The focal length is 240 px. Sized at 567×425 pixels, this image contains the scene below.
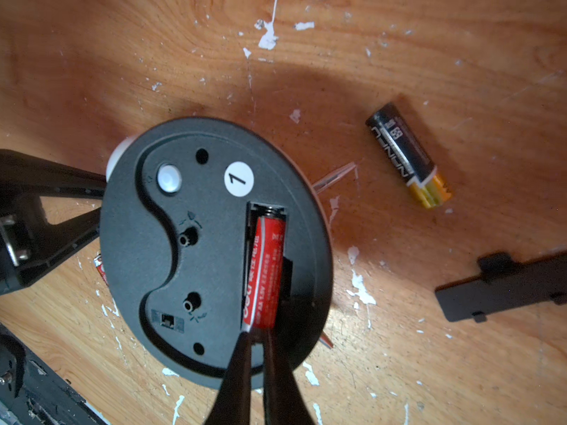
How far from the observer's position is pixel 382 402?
0.491 ft

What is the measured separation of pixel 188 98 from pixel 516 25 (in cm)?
16.6

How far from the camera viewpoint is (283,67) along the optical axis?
0.439ft

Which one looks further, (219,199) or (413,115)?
(413,115)

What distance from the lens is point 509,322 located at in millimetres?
127

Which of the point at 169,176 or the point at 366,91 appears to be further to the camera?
the point at 366,91

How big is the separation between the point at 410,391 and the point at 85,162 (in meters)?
0.277

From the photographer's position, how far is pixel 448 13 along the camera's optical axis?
0.113 metres

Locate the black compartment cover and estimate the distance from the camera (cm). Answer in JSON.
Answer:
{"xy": [515, 285], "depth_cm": 12.2}

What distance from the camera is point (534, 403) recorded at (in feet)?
0.427

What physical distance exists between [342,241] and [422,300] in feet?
0.161

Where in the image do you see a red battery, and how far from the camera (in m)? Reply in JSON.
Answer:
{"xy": [267, 268], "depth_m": 0.093}

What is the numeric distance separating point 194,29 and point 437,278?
0.635 feet

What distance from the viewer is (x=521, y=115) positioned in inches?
4.46

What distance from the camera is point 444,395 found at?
0.460 ft

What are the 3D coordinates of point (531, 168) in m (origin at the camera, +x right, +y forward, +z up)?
(0.107, 0.115, 0.018)

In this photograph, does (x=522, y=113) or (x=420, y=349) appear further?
(x=420, y=349)

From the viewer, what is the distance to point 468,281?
0.128m

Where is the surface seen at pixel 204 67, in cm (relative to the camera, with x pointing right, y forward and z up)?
(-5.1, 14.5, 8.6)
